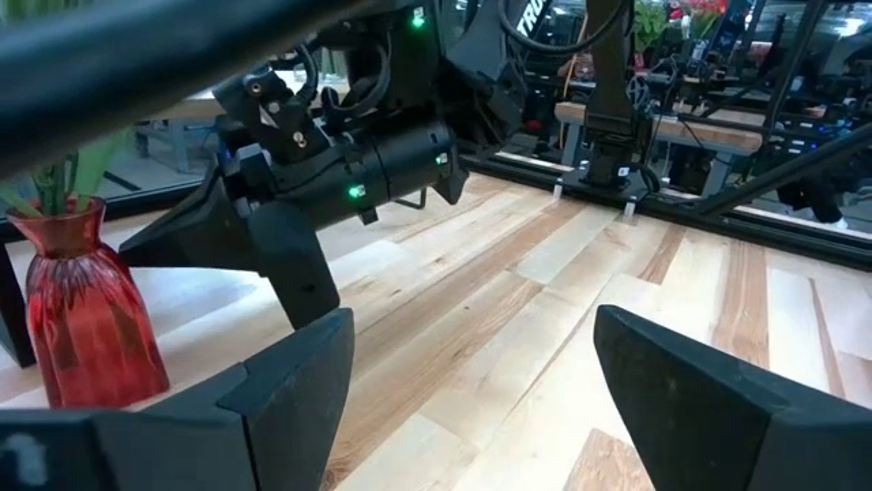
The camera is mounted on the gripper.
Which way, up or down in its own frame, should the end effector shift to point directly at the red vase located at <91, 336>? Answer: down
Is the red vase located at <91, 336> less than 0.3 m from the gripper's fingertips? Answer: yes
